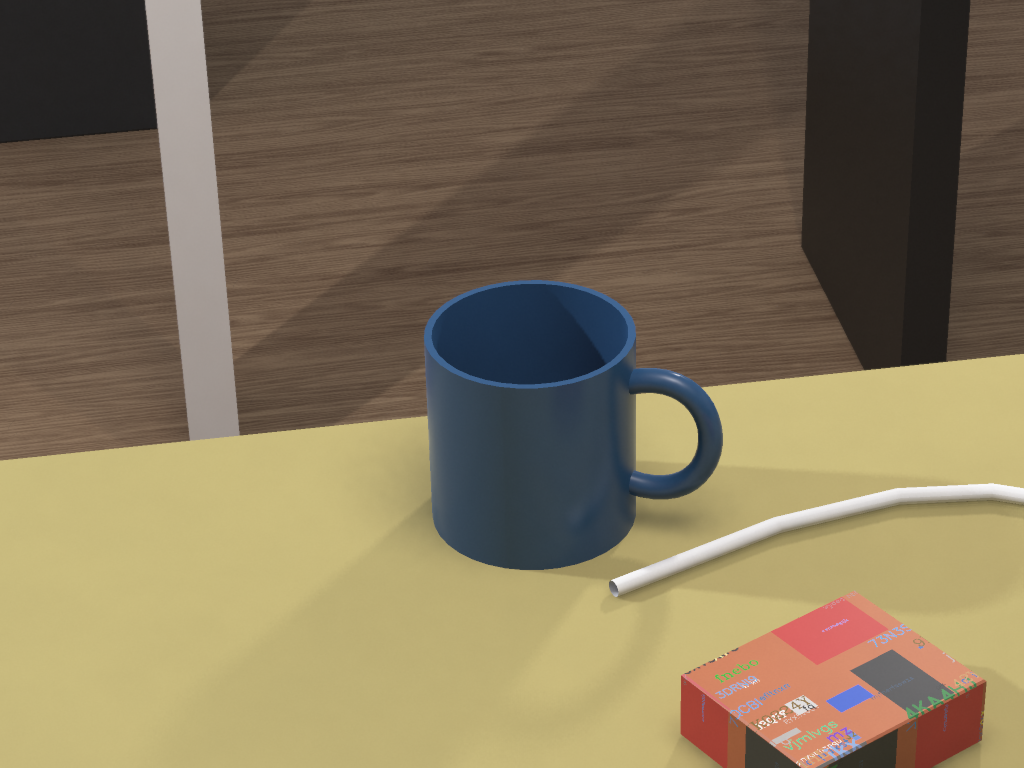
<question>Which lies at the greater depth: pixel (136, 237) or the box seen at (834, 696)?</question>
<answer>pixel (136, 237)</answer>
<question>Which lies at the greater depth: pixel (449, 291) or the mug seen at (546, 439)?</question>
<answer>pixel (449, 291)</answer>
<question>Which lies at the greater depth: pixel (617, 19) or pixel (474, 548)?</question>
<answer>pixel (617, 19)</answer>
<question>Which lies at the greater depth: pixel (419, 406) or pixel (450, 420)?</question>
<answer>pixel (419, 406)</answer>
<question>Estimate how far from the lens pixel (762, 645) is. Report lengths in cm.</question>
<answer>approximately 101.7 centimeters</answer>
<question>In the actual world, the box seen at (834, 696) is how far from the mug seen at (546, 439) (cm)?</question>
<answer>approximately 16.1 centimeters</answer>
